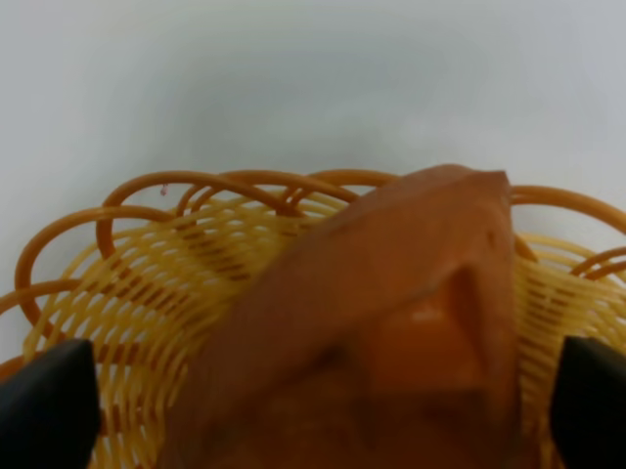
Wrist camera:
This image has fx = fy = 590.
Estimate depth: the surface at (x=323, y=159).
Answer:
About 18.6 cm from the camera.
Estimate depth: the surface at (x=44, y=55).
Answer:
About 21.9 cm from the camera.
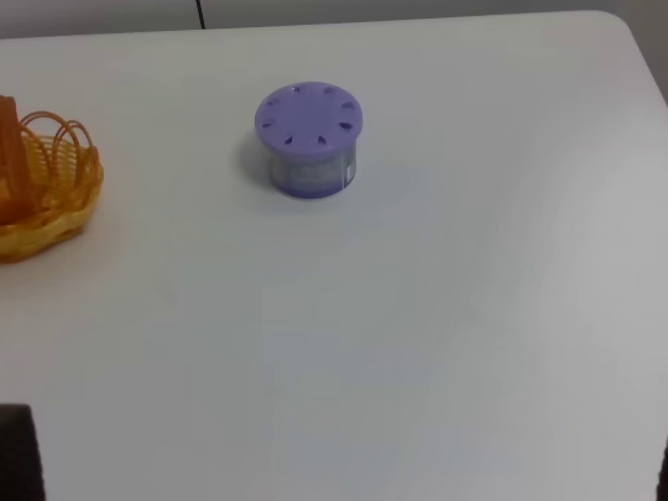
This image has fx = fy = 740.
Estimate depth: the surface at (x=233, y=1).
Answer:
About 69.8 cm from the camera.
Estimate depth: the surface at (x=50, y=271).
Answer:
About 51.1 cm from the camera.
